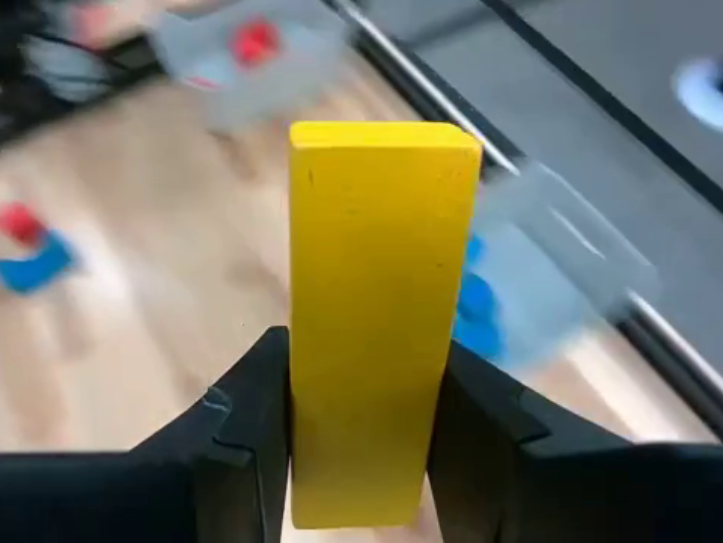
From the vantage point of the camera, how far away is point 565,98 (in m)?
1.734

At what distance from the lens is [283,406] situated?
0.075 m

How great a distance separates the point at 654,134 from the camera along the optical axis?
1675mm

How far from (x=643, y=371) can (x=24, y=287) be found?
0.559m

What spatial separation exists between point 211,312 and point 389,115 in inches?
11.59

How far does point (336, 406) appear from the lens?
0.072m

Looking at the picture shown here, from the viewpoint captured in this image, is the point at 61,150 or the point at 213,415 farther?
the point at 61,150

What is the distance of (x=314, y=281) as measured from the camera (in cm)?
6.2

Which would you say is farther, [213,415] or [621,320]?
[621,320]

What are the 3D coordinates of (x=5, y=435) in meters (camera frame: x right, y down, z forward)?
(-0.300, 0.138, 0.382)

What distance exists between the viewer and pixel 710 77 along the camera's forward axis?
1773 millimetres

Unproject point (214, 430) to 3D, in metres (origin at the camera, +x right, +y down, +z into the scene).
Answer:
(-0.019, 0.020, 0.061)

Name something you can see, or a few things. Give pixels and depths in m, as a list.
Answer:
- yellow bar (380, 309): 0.066 m

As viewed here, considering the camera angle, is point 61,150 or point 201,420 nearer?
point 201,420

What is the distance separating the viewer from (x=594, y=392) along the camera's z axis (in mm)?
428

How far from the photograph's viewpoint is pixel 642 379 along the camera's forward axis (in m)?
0.436

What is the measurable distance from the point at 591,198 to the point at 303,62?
1293 millimetres

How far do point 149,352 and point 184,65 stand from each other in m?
0.352
